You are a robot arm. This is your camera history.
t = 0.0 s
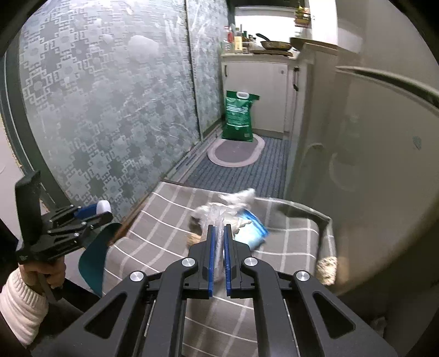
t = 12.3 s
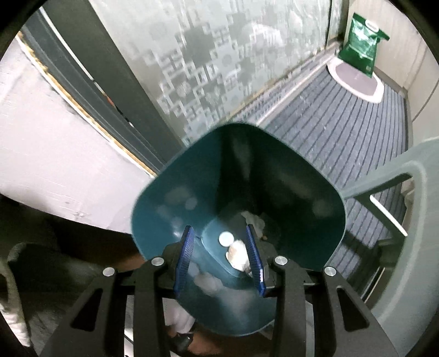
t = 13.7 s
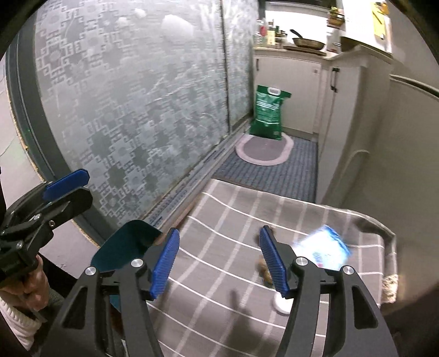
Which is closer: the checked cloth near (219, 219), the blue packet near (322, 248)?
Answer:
It looks like the blue packet is nearer.
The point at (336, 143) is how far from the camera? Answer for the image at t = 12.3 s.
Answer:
47.7cm, roughly.
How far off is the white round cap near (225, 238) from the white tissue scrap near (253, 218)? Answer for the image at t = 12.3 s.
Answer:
That's roughly 9.1cm.
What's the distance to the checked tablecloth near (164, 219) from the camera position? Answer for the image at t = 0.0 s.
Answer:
25.8cm.
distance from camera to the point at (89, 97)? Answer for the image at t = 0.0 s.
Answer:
About 36.1cm.
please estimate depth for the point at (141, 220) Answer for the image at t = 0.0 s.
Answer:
24.7cm or so.
